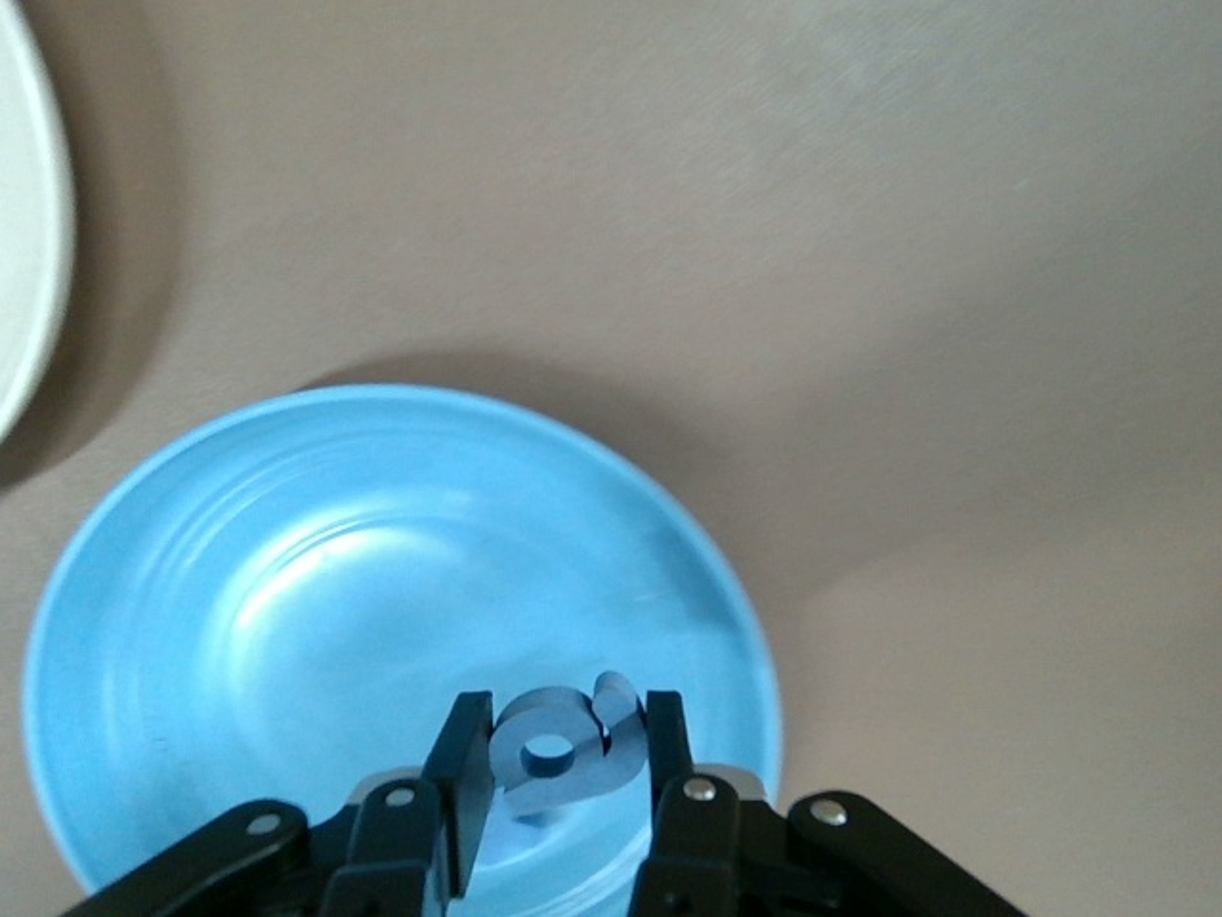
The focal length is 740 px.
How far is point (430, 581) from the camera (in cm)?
20.7
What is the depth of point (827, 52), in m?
0.180
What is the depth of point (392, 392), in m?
0.170
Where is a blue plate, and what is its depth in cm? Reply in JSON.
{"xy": [270, 616], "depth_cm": 20.9}
